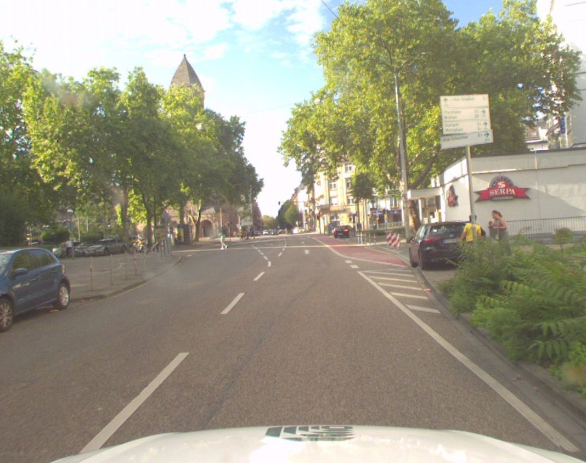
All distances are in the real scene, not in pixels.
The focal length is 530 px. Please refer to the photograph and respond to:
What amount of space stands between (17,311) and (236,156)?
6466 centimetres

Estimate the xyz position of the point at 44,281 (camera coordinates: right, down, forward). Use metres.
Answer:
(-5.11, 1.00, 11.07)

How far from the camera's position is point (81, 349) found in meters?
7.12

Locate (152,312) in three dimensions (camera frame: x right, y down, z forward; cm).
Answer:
(-264, 150, 1010)

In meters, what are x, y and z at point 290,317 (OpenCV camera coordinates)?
(-0.04, 1.43, 8.97)

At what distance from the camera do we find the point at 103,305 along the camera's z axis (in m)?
12.0

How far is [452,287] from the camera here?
31.8 feet

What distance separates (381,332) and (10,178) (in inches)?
2185

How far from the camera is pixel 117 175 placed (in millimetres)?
53710

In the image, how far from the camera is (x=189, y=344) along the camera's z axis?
7146mm

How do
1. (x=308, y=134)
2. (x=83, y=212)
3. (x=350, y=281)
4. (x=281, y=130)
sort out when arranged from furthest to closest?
(x=83, y=212)
(x=281, y=130)
(x=308, y=134)
(x=350, y=281)

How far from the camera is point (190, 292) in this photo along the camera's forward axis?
1331 centimetres

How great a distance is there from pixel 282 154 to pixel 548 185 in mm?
24511

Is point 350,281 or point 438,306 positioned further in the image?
point 350,281

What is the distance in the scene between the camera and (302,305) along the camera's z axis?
10129 millimetres

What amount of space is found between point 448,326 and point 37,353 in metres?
5.70

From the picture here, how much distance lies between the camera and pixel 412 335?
7.20 metres

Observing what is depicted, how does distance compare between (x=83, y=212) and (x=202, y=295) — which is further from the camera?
(x=83, y=212)

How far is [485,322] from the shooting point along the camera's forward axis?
6505 mm

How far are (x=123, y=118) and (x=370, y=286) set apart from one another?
41206 millimetres

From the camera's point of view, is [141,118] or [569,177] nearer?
[569,177]

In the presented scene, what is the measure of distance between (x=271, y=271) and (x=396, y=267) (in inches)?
170

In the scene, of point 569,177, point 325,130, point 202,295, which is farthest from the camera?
point 325,130
